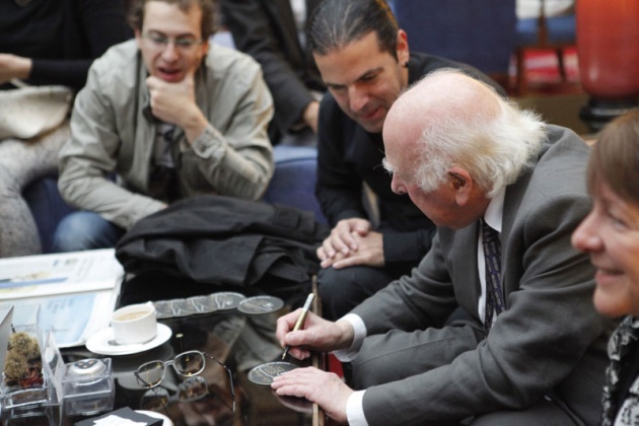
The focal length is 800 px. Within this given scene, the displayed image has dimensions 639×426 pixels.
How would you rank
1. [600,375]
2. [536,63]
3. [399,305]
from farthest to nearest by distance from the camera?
[536,63], [399,305], [600,375]

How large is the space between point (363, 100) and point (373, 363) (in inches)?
27.1

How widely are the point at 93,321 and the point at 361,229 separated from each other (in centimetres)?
76

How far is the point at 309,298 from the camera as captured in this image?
1703 millimetres

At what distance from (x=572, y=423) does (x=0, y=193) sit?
75.4 inches

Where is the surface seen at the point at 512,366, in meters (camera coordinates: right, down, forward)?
(0.32, 0.25, 1.33)

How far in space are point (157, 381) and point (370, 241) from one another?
0.84 m

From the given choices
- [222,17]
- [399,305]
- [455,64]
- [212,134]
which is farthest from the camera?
[222,17]

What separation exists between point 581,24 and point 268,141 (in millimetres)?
1124

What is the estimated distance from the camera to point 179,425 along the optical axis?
53.8 inches

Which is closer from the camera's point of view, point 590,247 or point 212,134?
point 590,247

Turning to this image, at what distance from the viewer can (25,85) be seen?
2.84 metres

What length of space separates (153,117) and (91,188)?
0.30 metres

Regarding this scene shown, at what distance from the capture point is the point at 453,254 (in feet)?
5.28

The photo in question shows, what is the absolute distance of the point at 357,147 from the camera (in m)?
2.28

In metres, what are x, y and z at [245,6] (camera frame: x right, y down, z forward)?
(-0.29, -0.82, 3.20)

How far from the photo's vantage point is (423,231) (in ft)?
7.18

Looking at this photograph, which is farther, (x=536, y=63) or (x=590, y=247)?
(x=536, y=63)

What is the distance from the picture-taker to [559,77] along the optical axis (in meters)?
5.83

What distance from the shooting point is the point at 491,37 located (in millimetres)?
3930

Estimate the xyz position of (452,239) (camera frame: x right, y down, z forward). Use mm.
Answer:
(271, 55, 1633)

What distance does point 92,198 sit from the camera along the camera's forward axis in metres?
2.57

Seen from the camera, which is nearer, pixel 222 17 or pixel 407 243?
pixel 407 243
